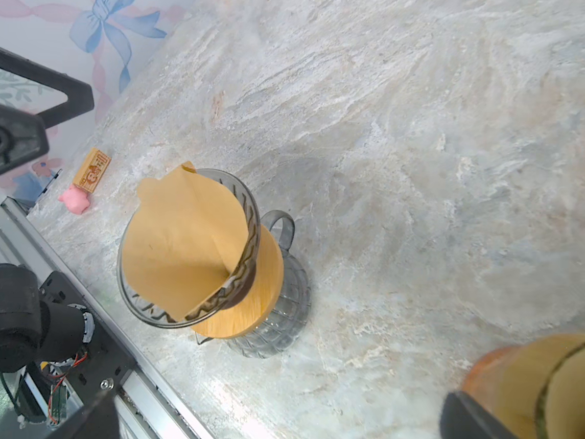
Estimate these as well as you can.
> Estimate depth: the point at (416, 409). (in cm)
31.3 centimeters
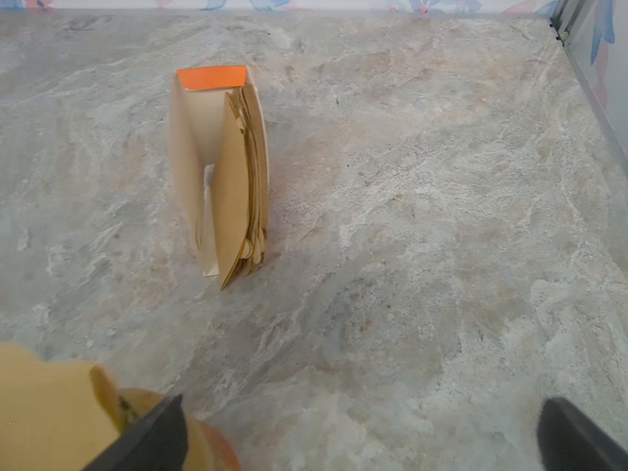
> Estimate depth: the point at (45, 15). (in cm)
54.6 centimeters
